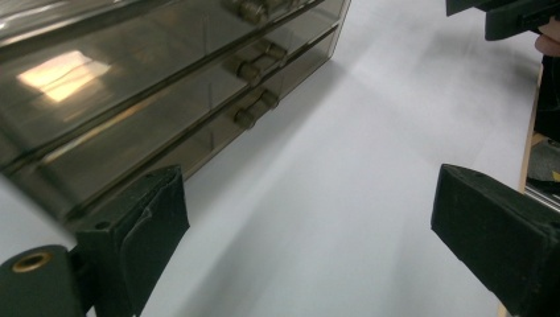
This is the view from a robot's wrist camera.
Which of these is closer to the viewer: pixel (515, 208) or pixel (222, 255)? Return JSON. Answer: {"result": "pixel (515, 208)"}
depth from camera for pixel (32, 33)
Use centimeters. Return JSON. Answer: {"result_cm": 6.9}
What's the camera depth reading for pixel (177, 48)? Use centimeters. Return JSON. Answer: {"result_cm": 10.7}
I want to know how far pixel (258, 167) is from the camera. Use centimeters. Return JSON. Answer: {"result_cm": 17.9}
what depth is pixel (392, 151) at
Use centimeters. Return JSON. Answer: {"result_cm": 20.9}
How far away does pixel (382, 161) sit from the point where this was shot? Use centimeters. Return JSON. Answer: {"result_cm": 20.1}
